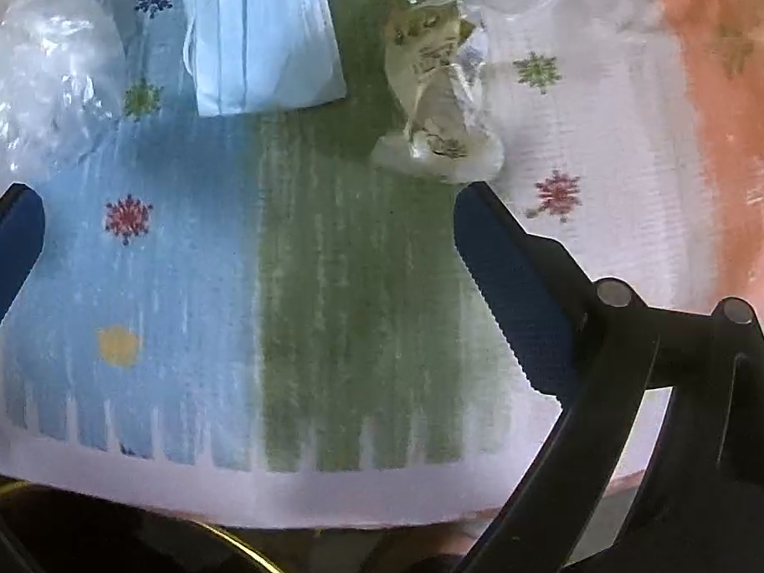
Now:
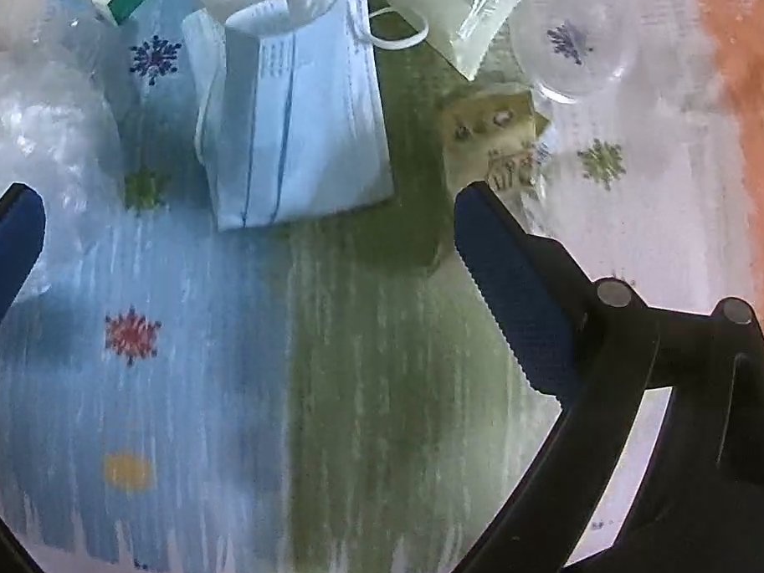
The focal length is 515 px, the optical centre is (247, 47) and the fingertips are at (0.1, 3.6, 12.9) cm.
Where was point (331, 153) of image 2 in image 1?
[289, 53]
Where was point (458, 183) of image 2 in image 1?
[399, 84]
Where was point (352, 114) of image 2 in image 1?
[306, 21]
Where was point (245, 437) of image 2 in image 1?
[222, 310]
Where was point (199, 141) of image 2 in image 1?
[187, 55]
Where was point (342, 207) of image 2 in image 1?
[304, 104]
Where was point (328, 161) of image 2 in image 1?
[286, 58]
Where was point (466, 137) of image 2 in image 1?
[402, 40]
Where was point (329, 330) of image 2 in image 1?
[293, 209]
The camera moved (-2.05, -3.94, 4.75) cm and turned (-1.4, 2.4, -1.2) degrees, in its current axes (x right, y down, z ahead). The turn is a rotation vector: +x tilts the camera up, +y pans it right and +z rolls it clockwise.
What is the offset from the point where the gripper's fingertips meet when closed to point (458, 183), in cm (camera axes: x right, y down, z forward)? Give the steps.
In image 1: (399, 84)
Lens distortion: too large to triangulate
Depth by eye ≈ 16.6 cm
Right of the camera ≈ 7.4 cm
Down from the camera ≈ 4.8 cm
From the fingertips = (right, down, depth) − fingertips = (7.4, 4.8, 16.6) − (0.1, 3.6, 12.9) = (7.3, 1.2, 3.7) cm
Is that point where the fingertips would close? no
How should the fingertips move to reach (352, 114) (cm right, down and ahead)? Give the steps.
In image 1: (306, 21)
Lens distortion: small
With the camera's turn undone = (306, 21) rotated by (1.4, -2.4, 1.2) degrees = (285, 10)
Shift in y = 10 − 114 = -104 px
Pixels from centre = 10 − 47 = -37 px
Depth = (focal length × move down − pixels from centre × move ahead) / shift = (515 × (-3.94) − (-37) × 4.75) / (-104) = (-2029.1 − (-175.75)) / (-104) = -1853.35 / (-104) = 17.8 cm
Right of the camera = (x − centre x) × depth / focal length = (352 − 247) × 17.8 / 515 = 3.6 cm
Down from the camera = (y − centre y) × depth / focal length = (114 − 47) × 17.8 / 515 = 2.3 cm
From the fingertips = (right, down, depth) − fingertips = (3.6, 2.3, 17.8) − (0.1, 3.6, 12.9) = (3.5, -1.3, 4.9) cm
Is that point where the fingertips would close? no
